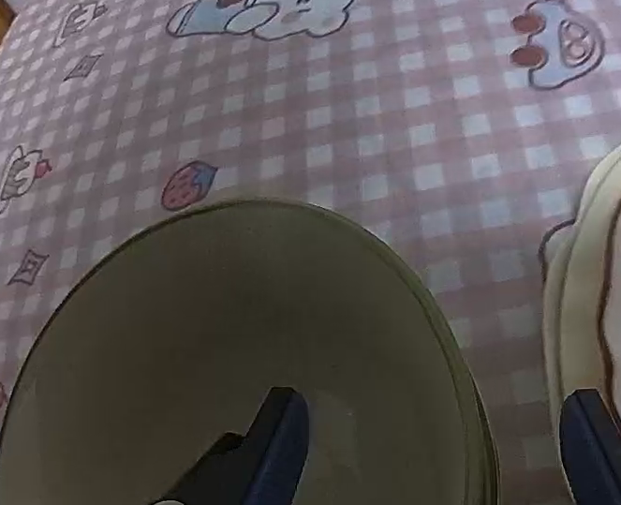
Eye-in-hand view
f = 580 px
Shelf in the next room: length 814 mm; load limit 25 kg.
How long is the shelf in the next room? The shelf in the next room is 814 mm long.
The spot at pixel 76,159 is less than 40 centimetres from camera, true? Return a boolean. true
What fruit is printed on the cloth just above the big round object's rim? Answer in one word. strawberry
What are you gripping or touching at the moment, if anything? nothing visible
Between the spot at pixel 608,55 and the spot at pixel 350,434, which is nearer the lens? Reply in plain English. That's the spot at pixel 350,434.
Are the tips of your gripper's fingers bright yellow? No, the tips of my gripper's fingers are dark blue or black.
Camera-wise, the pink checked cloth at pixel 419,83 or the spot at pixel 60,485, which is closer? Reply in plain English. The spot at pixel 60,485.
